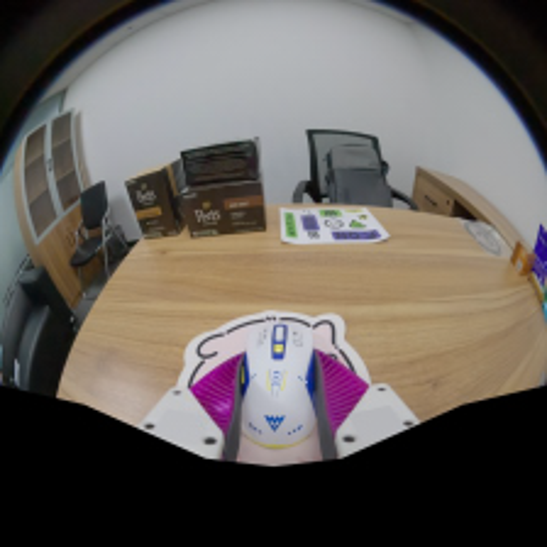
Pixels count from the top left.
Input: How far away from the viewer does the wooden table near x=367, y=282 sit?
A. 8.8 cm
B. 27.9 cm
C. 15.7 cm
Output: B.
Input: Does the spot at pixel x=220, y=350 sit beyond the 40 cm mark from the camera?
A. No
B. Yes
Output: A.
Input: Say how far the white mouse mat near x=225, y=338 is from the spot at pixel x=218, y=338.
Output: 0.9 cm
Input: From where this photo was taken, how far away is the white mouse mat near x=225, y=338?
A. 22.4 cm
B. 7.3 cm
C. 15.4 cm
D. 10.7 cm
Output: A.
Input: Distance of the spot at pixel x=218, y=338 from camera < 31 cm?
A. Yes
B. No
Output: A.
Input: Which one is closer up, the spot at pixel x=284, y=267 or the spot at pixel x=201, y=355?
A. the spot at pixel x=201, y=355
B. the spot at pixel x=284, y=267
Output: A.
